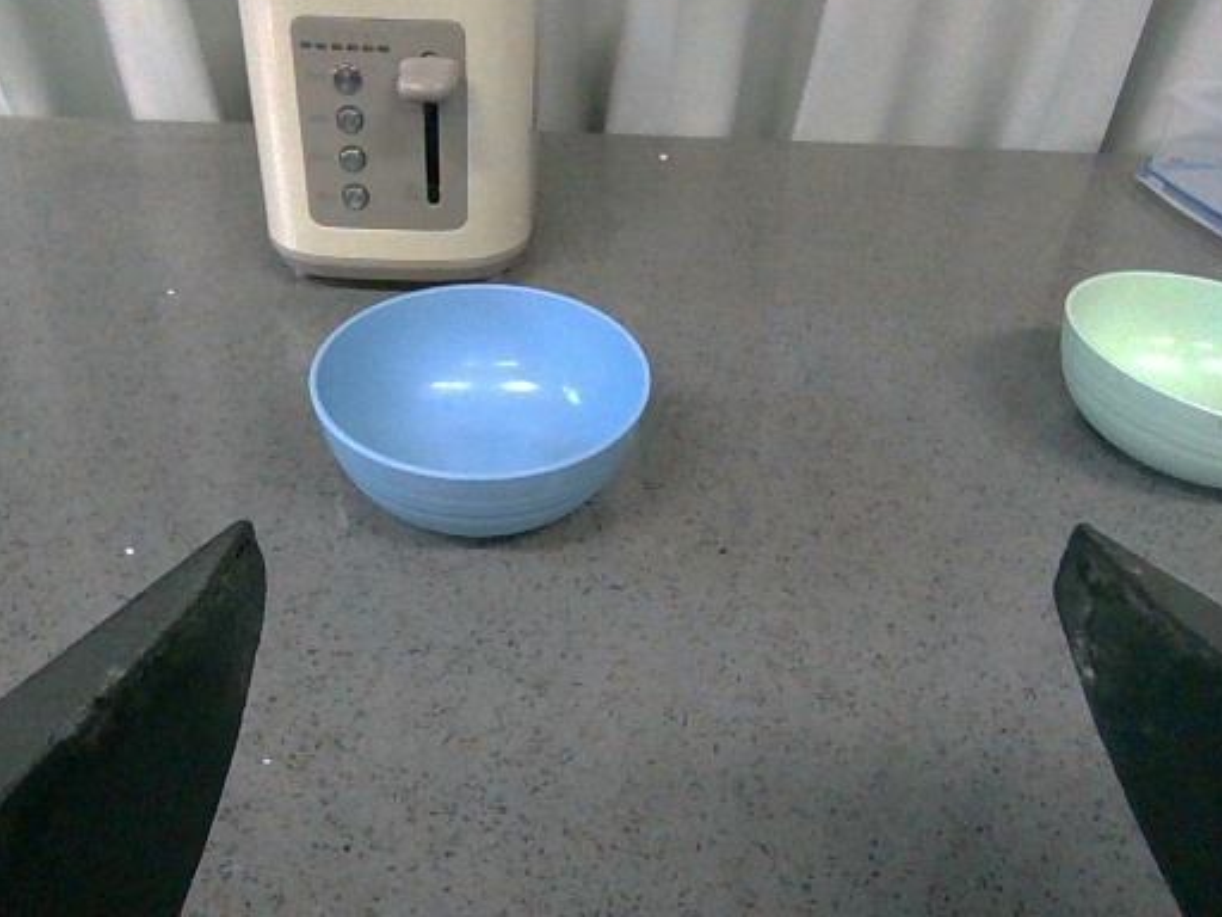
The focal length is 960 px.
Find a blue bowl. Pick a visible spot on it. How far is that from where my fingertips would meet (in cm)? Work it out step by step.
Where the fingertips would meet: at (646, 558), depth ≈ 10.2 cm
Blue bowl: at (476, 404), depth ≈ 43.4 cm
Ahead = object depth − fingertip depth = 43.4 − 10.2 = 33.2 cm
Right of the fingertips ≈ -4.8 cm
Down from the fingertips ≈ 0.0 cm
Straight-line distance = √(ahead² + right² + down²) = √(33.2² + (-4.8)² + 0.0²) = 33.5 cm
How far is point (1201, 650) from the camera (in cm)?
8.0
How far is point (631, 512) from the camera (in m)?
0.394
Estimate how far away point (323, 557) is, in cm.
36.6
